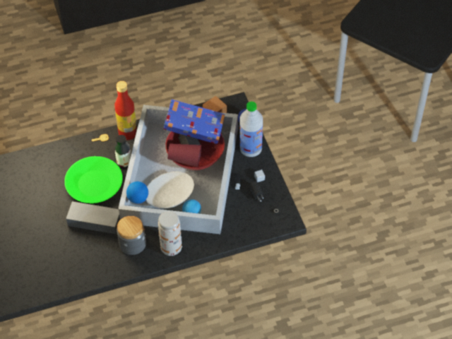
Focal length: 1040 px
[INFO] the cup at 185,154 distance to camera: 3.12 m
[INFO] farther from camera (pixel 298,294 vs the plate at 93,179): pixel 298,294
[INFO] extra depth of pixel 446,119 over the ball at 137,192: 1.42 m
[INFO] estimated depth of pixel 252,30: 4.78 m
